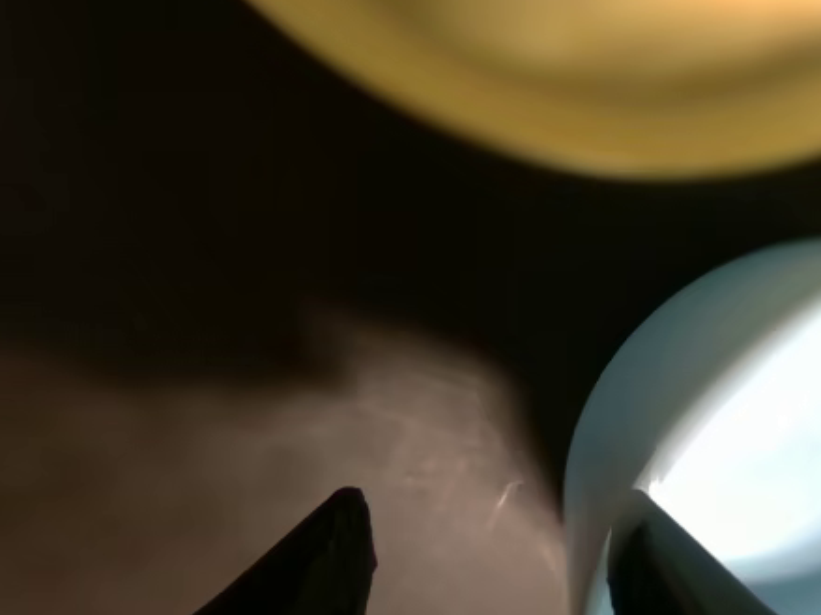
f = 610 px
- the bowl at (814, 421) lateral position vs fingertips: right by 6.9 cm
- depth of the bowl at (814, 421): 12.4 cm
